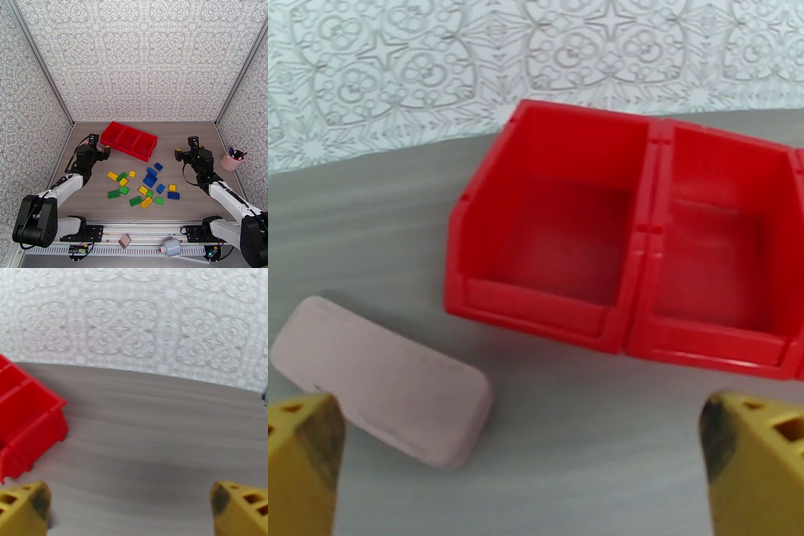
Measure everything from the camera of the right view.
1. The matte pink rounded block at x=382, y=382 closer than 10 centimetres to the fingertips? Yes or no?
no
